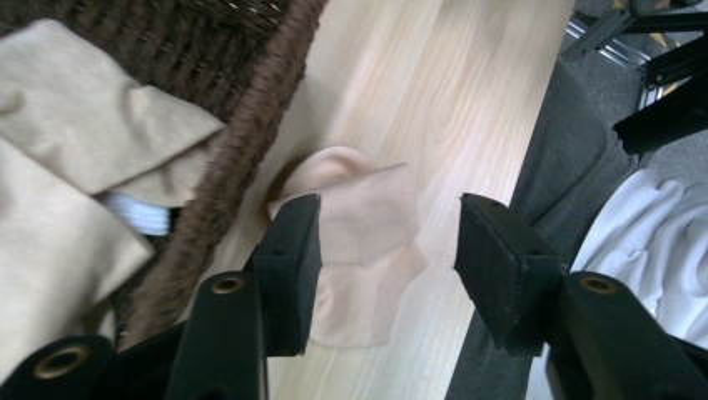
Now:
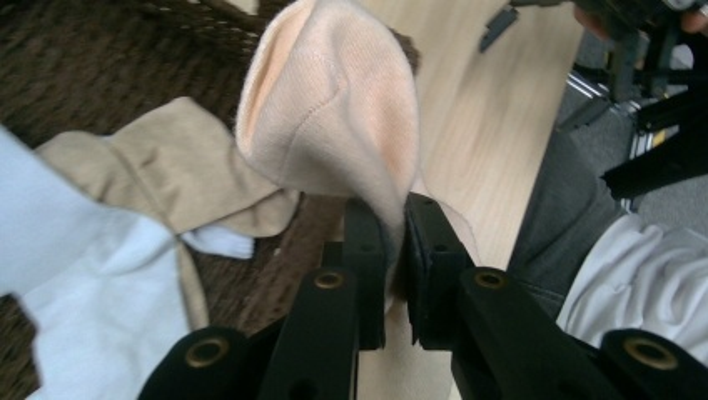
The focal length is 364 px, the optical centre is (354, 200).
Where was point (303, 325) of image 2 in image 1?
on the gripper
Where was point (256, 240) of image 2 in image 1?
[172, 212]
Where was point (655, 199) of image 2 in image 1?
[663, 157]
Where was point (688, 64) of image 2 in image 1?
[703, 10]
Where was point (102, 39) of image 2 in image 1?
out of view
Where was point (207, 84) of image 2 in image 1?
[101, 10]
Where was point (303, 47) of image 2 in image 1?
out of view
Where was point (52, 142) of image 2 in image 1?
out of view
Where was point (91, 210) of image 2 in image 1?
out of view
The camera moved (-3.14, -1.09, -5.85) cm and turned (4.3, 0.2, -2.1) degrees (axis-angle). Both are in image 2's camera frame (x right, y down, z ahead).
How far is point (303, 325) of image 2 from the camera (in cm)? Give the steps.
Same point in image 1: it moves with the camera, so can't triangulate
Depth by eye ≈ 5.7 cm
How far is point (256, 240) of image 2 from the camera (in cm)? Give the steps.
Same point in image 1: (172, 212)
Lens distortion: small
Corrected for the turn = (172, 212) rotated by (-4.3, -0.2, 2.1) degrees = (169, 233)
Parallax in x = 169 - 256 = -87 px
Pixels from centre = 169 - 354 = -185 px
Depth = (focal length × move right - pixels from centre × move ahead) / parallax = (364 × (-3.14) - (-185) × (-5.85)) / (-87) = (-1142.96 - 1082.25) / (-87) = -2225.21 / (-87) = 25.6 cm
